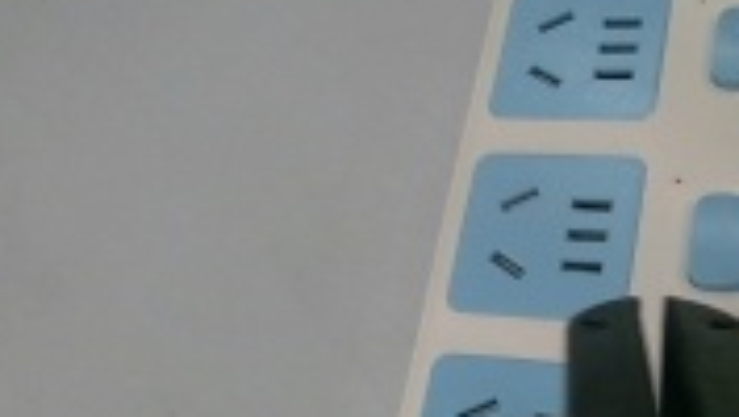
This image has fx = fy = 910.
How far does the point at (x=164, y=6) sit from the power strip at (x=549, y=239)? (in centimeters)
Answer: Around 16.4cm.
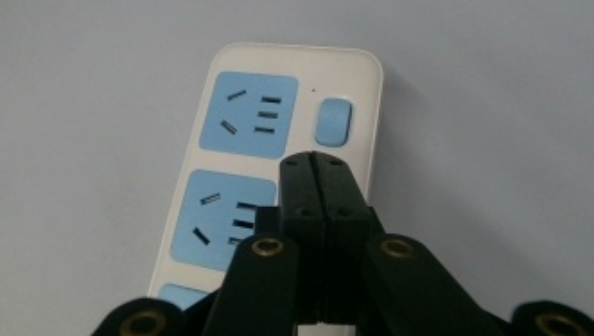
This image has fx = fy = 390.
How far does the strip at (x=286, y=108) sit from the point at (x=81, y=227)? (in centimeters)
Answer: Around 11.5cm.
